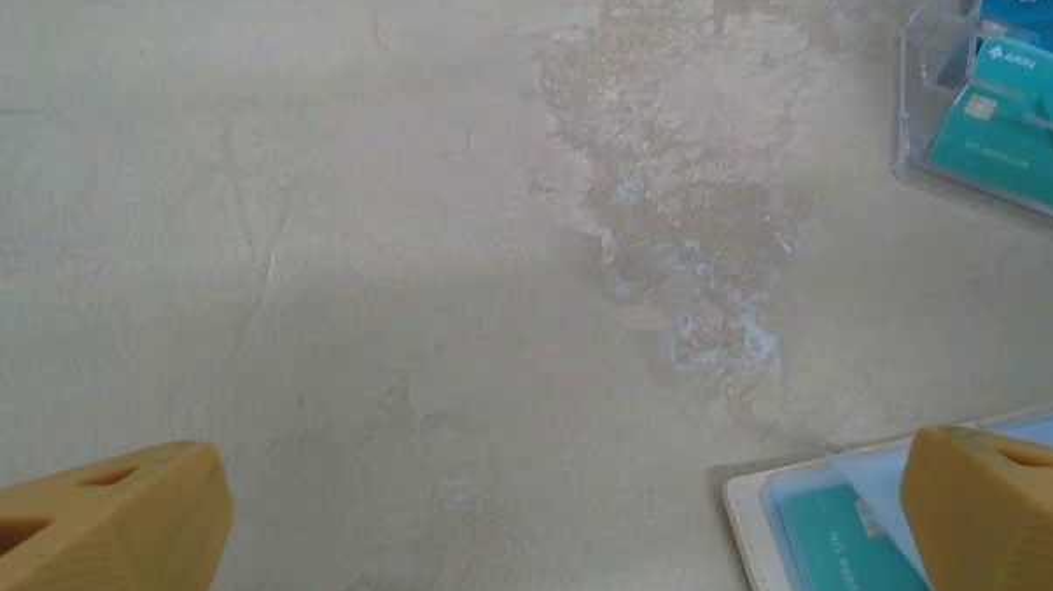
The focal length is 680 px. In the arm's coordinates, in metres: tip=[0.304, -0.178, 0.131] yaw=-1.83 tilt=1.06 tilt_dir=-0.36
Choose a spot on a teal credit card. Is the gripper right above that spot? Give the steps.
Teal credit card: at (1032, 126)
Where the gripper would land: (478, 565)
Gap right in the image ≈ 0.211 m
Gap up in the image ≈ 0.163 m
Image right, in the arm's axes = (cos(yaw), sin(yaw)) = (cos(-1.83), sin(-1.83)) = (-0.256, -0.967)
Image up, in the arm's axes = (-sin(yaw), cos(yaw)) = (0.967, -0.256)
Move = gap right · image right + gap up · image up = 0.211 · (-0.256, -0.967) + 0.163 · (0.967, -0.256) = (0.104, -0.246) m
Goal = tip + move = (0.304, -0.178) + (0.104, -0.246) = (0.408, -0.424) m
Length of the move = √(0.104² + (-0.246)²) = 0.267 m
Lined up (within 0.02 m)? 0.267 ≥ 0.02, so no
